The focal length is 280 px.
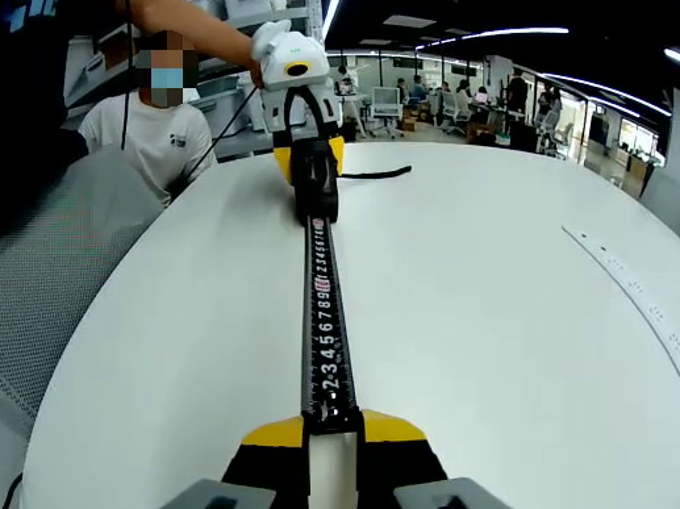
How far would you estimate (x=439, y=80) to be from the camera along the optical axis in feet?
15.867

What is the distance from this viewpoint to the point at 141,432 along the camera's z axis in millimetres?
109

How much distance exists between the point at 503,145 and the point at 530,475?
479.5 cm

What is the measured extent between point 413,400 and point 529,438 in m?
0.073

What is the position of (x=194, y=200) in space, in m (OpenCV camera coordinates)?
(-0.241, -0.095, 0.412)

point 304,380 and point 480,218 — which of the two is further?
point 480,218

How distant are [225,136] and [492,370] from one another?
1.405 m

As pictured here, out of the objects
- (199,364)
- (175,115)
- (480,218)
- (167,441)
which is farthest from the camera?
(175,115)

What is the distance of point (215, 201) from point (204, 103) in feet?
3.439

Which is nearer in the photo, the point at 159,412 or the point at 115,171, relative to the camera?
the point at 159,412

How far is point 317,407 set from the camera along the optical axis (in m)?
0.117

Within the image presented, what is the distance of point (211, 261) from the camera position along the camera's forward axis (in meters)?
0.253

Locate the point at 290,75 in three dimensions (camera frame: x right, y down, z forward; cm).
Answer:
(-5.7, -21.3, 27.6)

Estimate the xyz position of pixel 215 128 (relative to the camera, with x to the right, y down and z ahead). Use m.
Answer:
(-0.598, -0.631, 1.162)

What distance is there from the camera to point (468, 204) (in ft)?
1.078

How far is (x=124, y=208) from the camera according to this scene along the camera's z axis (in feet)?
1.102

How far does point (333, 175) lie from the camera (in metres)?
0.278

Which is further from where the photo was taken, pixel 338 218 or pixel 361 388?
pixel 338 218

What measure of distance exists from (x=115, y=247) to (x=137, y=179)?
0.134 m

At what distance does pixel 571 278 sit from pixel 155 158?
109.6 cm

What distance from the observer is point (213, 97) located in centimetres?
107.2

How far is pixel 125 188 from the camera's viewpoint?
1.121ft

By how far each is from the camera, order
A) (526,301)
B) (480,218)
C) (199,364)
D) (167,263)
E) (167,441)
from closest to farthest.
(167,441) → (199,364) → (526,301) → (167,263) → (480,218)
